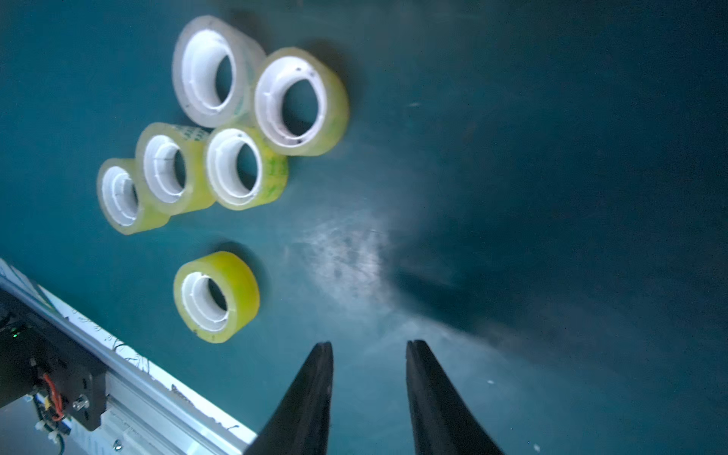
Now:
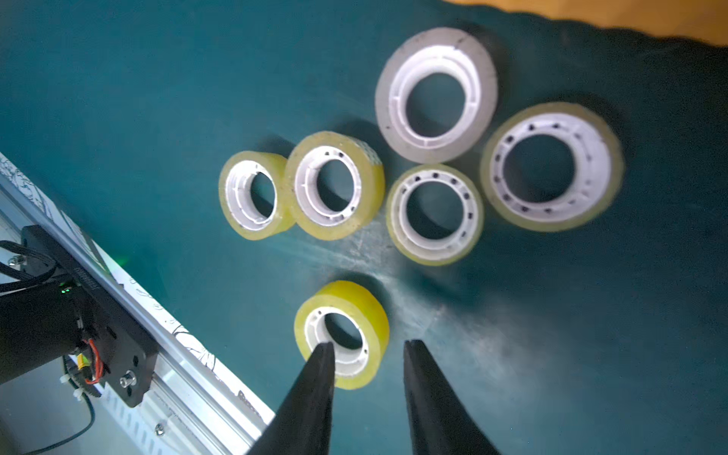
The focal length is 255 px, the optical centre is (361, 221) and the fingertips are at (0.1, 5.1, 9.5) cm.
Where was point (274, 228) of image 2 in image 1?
[142, 219]
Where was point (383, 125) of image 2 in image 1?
[183, 105]
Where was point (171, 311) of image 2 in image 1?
[107, 328]
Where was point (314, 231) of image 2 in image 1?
[166, 210]
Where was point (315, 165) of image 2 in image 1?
[162, 156]
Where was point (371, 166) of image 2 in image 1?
[191, 142]
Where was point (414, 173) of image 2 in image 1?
[214, 137]
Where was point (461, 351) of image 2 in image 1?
[308, 283]
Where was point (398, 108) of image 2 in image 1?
[194, 89]
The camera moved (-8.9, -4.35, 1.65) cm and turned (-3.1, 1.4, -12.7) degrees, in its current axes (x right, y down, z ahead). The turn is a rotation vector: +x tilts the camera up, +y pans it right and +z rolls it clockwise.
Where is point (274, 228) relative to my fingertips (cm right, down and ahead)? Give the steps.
Same point in image 1: (142, 219)
Lens distortion: small
With the camera's turn undone = (142, 219) rotated by (3.1, -1.4, 12.7) degrees = (137, 155)
Disparity in x = 137 - 274 = -137 px
Pixels from centre = 137 - 361 = -224 px
Depth = (focal length * move right - pixels from centre * move ahead) / disparity = (255 * (-8.9) - (-224) * 1.65) / (-137) = (-2269.5 - (-369.6)) / (-137) = -1899.9 / (-137) = 13.9 cm
Right of the camera = (x - centre x) * depth / focal length = (274 - 361) * 13.9 / 255 = -4.7 cm
Down from the camera = (y - centre y) * depth / focal length = (228 - 221) * 13.9 / 255 = 0.4 cm
From the fingertips = (right, down, depth) - fingertips = (-4.7, 0.4, 13.9) - (0.1, 5.1, 9.5) = (-4.8, -4.7, 4.4) cm
Would the fingertips close on that exact spot? no
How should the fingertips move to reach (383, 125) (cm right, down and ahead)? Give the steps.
Same point in image 1: (183, 105)
Lens distortion: small
With the camera's turn undone = (183, 105) rotated by (3.1, -1.4, 12.7) degrees = (201, 47)
Disparity in x = 201 - 383 = -182 px
Pixels from centre = 201 - 361 = -160 px
Depth = (focal length * move right - pixels from centre * move ahead) / disparity = (255 * (-8.9) - (-160) * 1.65) / (-182) = (-2269.5 - (-264)) / (-182) = -2005.5 / (-182) = 11.0 cm
Right of the camera: about 0.9 cm
Down from the camera: about -3.8 cm
From the fingertips = (right, down, depth) - fingertips = (0.9, -3.8, 11.0) - (0.1, 5.1, 9.5) = (0.8, -8.9, 1.5) cm
Would the fingertips close on that exact spot? no
